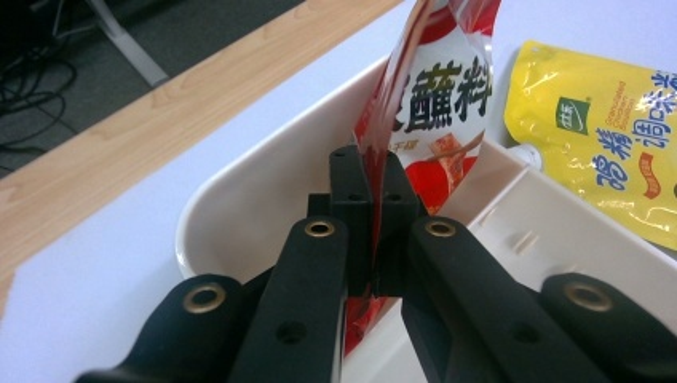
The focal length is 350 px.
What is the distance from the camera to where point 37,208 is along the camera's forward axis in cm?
24.3

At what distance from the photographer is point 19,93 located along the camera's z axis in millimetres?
1207

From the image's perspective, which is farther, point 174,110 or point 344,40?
point 344,40

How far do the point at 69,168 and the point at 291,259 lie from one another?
0.903ft

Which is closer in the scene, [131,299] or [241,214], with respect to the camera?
[241,214]

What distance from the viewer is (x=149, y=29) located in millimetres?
1376

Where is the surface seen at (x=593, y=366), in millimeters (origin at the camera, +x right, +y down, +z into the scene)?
(35, 24, 46)

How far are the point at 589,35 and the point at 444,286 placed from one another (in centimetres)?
34.9

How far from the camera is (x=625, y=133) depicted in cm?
22.2

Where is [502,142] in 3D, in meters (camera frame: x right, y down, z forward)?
(0.113, -0.033, 0.235)

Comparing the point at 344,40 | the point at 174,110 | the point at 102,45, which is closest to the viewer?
the point at 174,110

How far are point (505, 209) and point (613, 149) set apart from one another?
0.301 ft

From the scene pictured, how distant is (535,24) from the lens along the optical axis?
311 millimetres

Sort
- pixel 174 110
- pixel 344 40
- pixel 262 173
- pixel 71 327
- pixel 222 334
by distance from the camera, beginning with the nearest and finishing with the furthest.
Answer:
pixel 222 334 → pixel 262 173 → pixel 71 327 → pixel 174 110 → pixel 344 40

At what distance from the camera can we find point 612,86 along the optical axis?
233 millimetres

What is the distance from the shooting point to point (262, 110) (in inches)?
10.45

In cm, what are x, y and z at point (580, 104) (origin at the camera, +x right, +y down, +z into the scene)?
(16.6, -5.9, 23.4)

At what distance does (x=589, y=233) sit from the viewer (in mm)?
155

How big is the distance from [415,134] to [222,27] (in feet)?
4.82

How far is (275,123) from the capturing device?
0.846 ft

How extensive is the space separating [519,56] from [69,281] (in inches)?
13.45

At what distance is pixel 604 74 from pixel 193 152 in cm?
29.2

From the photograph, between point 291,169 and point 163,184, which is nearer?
point 291,169
